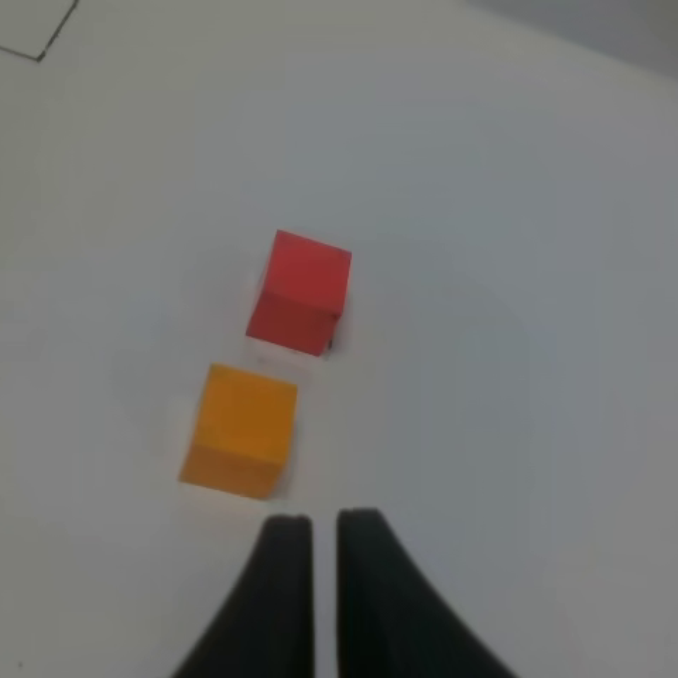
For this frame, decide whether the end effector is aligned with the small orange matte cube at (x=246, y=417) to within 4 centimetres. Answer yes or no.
no
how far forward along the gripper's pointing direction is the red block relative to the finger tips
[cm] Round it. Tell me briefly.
Something like 28 centimetres.
